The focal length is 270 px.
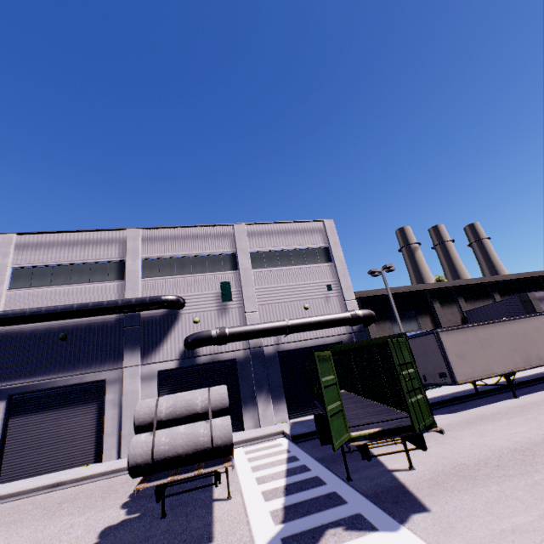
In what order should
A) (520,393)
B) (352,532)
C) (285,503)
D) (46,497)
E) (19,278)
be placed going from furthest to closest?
(19,278), (520,393), (46,497), (285,503), (352,532)

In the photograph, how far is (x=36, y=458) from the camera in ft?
49.1

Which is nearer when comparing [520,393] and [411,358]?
[411,358]

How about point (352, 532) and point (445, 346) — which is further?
point (445, 346)

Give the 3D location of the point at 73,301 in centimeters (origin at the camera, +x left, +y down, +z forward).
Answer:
(1318, 195, 1806)

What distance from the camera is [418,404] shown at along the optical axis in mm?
5957

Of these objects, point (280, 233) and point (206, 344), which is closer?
point (206, 344)

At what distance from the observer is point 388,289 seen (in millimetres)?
23016

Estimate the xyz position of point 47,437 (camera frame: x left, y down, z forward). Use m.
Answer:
(12.73, 9.36, 15.40)

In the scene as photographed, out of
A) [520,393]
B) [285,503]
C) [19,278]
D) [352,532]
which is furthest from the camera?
[19,278]

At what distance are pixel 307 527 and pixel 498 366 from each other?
14.1m

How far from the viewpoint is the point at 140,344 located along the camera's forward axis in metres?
17.8

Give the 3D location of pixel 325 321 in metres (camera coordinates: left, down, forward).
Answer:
(-3.75, 3.51, 19.22)

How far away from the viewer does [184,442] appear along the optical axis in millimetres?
6340

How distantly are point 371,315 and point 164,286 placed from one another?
15293 millimetres

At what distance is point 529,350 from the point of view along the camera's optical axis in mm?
15172

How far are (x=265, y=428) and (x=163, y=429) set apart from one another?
11.7 meters

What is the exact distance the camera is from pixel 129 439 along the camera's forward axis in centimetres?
1567

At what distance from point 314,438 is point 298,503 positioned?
6.61 m

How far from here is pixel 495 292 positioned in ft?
123

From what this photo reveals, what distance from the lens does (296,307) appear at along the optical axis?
20.8m

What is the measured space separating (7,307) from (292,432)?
62.7 feet

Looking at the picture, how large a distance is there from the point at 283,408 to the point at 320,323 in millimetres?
6140
